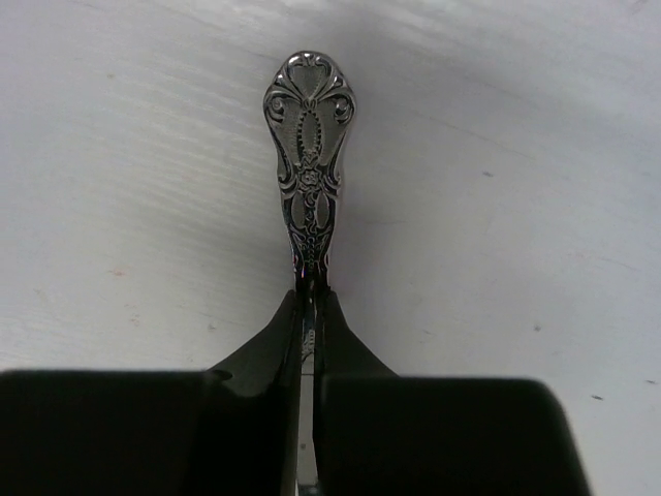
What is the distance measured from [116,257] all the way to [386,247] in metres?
0.096

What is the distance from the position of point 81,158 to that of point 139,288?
0.050 meters

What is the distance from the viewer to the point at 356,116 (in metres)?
0.118

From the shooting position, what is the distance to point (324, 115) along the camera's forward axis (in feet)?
0.373

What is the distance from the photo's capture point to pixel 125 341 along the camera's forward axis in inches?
6.38

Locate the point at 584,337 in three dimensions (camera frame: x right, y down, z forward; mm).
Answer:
(100, 33, 158)

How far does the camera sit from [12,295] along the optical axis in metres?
0.151

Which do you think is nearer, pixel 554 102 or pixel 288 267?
pixel 554 102

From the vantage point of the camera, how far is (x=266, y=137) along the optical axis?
121mm

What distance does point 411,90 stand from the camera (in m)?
0.114

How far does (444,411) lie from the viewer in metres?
0.032

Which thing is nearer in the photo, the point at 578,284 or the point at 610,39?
the point at 610,39

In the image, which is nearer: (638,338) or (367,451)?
(367,451)

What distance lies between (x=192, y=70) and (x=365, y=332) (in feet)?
0.351

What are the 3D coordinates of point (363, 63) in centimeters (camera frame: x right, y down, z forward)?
(0.9, -5.3, 11.1)

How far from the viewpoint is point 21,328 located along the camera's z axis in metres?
0.159

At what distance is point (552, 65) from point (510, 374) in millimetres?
118

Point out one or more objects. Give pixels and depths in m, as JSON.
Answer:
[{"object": "ornate handle", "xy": [310, 133], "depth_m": 0.116}]
